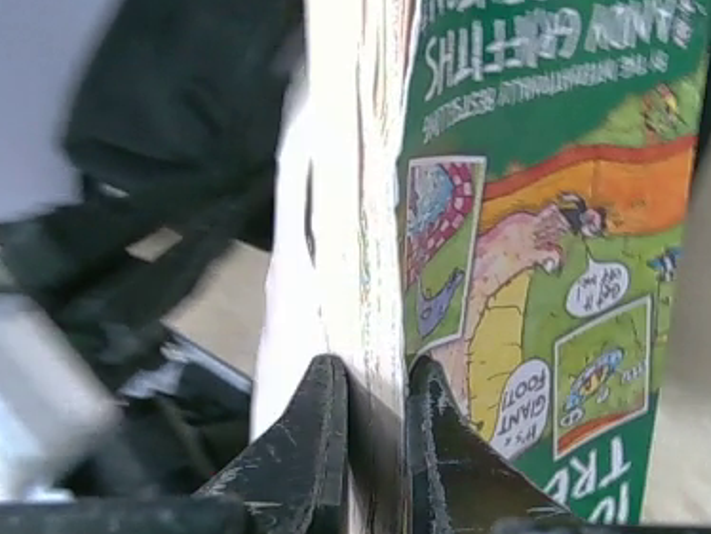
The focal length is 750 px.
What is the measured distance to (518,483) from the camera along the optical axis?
83 mm

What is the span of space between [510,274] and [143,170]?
1.152 ft

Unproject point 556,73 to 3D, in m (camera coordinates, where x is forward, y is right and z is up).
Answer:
(0.159, 0.043, 0.041)

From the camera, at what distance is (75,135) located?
525 mm

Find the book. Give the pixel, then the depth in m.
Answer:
(573, 198), 0.173 m

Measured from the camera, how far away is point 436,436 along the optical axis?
0.326 feet

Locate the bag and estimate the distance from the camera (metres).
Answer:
[173,65], 0.451 metres

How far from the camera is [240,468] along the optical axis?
8.9cm

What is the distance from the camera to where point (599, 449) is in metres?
0.200

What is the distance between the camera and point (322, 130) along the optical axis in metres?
0.125

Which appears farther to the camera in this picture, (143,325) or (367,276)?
(143,325)

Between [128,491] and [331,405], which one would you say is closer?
[331,405]

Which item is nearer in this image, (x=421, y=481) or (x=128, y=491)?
(x=421, y=481)

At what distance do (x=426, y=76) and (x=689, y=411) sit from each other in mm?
310

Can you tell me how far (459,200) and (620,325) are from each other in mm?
75

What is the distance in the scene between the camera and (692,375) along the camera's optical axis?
1.224 ft

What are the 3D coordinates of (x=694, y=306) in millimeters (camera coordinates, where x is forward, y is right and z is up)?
(373, 173, -20)

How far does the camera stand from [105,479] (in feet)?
1.395

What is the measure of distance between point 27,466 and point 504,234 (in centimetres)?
13.6
